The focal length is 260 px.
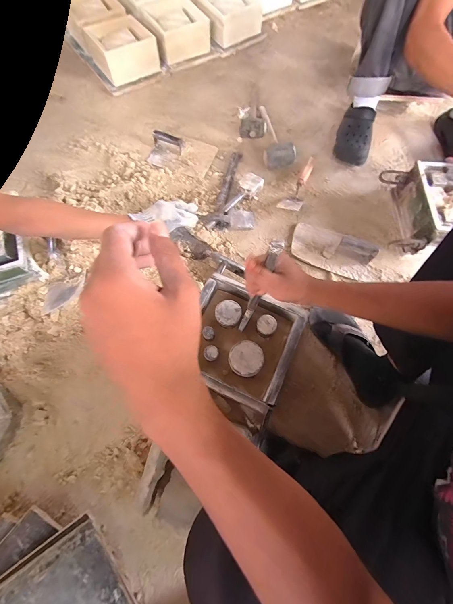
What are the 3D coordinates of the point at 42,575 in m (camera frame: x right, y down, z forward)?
(-0.324, 0.484, 0.460)

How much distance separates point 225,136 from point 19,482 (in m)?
1.146

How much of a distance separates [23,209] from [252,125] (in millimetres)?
750

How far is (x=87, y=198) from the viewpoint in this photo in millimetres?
760

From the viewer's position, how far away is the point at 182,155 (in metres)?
0.884

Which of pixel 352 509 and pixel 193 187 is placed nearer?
pixel 352 509

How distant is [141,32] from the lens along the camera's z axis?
0.924 m

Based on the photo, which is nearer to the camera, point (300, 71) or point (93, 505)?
point (93, 505)

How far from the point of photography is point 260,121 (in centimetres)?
88.7

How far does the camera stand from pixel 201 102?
0.960 m

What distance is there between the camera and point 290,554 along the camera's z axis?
175 mm

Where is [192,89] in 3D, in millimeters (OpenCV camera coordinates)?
(-126, -797, 978)

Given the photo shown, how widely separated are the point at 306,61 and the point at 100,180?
3.060 feet

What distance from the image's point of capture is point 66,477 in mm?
581

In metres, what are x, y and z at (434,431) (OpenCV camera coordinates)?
(0.321, 0.199, 0.401)

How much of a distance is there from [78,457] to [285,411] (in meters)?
0.491

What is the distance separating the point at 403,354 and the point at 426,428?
16.6 centimetres

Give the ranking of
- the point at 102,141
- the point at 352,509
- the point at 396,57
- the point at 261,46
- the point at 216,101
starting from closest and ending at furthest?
the point at 352,509 < the point at 396,57 < the point at 102,141 < the point at 216,101 < the point at 261,46

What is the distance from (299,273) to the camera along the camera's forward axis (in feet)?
1.301

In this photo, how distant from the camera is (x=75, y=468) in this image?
1.926ft

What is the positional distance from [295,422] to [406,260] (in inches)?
22.76

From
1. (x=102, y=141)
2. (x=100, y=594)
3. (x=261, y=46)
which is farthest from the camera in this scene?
(x=261, y=46)

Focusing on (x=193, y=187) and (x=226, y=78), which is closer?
(x=193, y=187)
